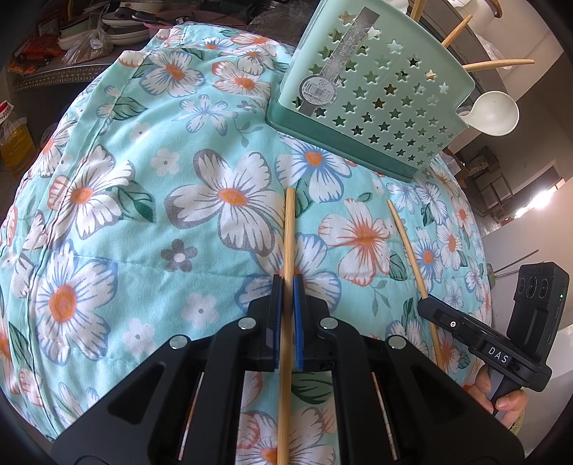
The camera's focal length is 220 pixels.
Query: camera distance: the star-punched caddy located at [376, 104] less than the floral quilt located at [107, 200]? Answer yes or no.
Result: no
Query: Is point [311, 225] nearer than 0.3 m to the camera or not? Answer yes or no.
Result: yes
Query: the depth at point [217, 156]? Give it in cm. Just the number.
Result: 13.3
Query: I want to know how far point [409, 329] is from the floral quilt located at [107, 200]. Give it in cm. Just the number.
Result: 23.1
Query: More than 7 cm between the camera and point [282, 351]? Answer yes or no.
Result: yes
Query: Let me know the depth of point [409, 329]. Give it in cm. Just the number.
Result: 14.8
